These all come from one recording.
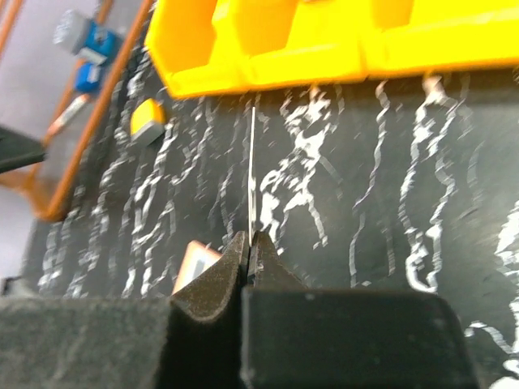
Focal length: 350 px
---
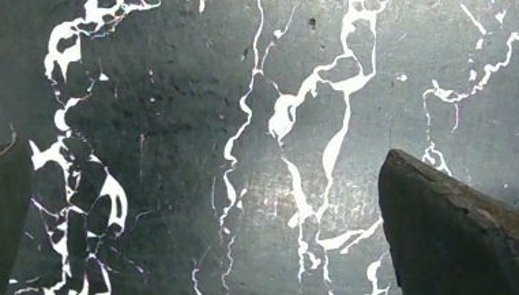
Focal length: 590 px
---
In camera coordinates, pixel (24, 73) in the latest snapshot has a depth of 26.4 centimetres.
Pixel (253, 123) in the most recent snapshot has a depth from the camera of 27.5 centimetres.
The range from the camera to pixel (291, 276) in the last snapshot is 28.9 centimetres.
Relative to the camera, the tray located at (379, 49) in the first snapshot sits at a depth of 22.9 centimetres.
